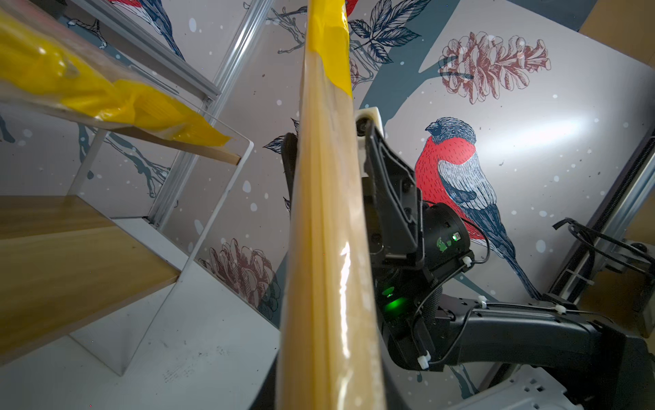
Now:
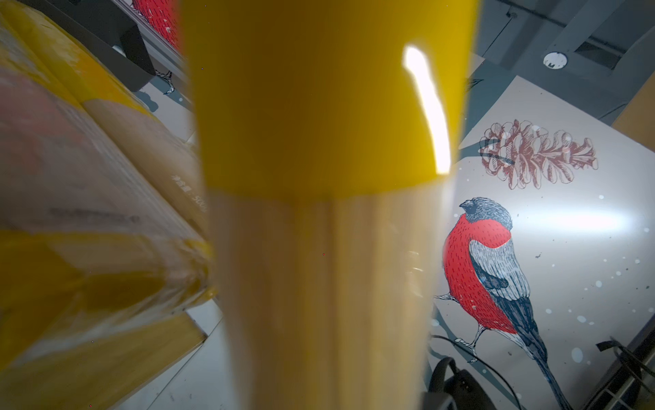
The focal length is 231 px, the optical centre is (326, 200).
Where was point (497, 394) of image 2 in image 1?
[475, 295]
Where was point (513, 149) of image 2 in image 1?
[471, 63]
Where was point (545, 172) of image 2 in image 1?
[503, 81]
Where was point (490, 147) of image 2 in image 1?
[449, 65]
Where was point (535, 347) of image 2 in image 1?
[504, 247]
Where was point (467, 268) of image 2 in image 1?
[438, 187]
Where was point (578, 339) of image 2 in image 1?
[541, 232]
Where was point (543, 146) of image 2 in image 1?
[499, 55]
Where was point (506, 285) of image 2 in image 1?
[474, 197]
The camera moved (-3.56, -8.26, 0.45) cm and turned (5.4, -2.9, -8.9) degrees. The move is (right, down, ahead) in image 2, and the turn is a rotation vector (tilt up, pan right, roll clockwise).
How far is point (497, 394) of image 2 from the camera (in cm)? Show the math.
Same point in image 1: (475, 295)
Lens distortion: small, but non-square pixels can throw off triangulation
Estimated depth ≈ 51.8 cm
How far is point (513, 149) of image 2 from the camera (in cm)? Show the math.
Same point in image 1: (471, 63)
Lens distortion: small, but non-square pixels can throw off triangulation
Estimated depth ≈ 56.6 cm
